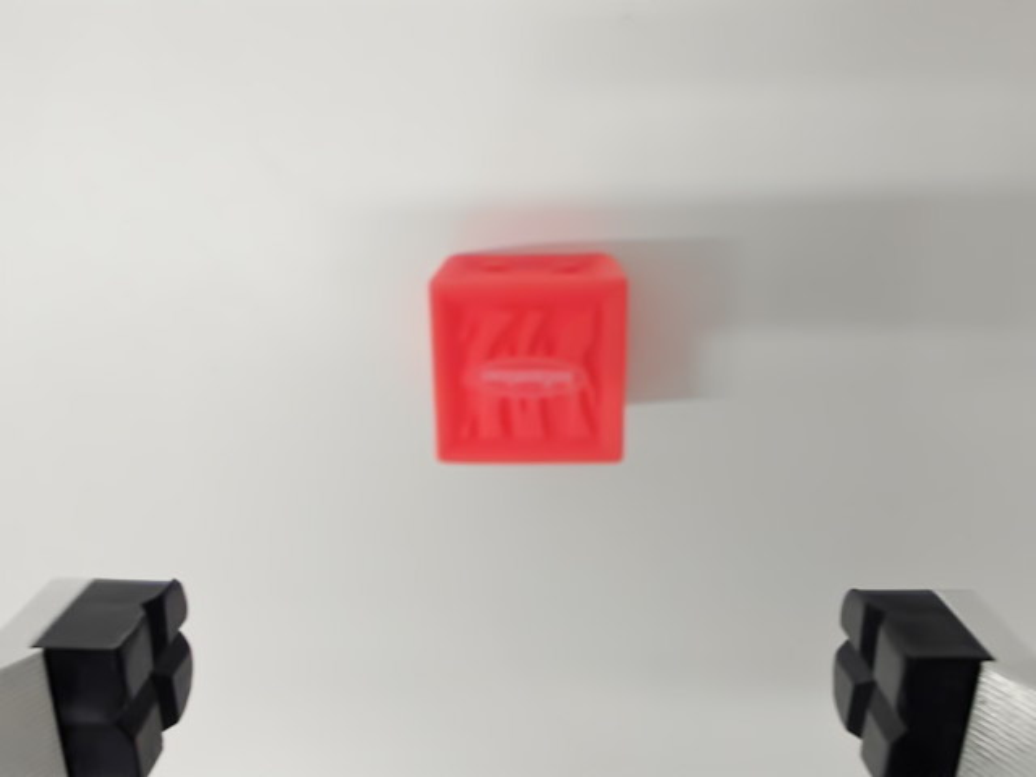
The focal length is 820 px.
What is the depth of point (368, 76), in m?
0.252
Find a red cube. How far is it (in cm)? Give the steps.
Position in the image: (526, 327)
Edge pixels: (434, 358), (625, 358)
Span in pixels = 625 - 434 = 191 px
Physical span: about 5.3 cm
Depth = focal length * physical span / span in pixels = 820 * 5.3 / 191 = 22.8 cm
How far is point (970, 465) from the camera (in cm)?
28.7
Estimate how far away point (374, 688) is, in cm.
31.5
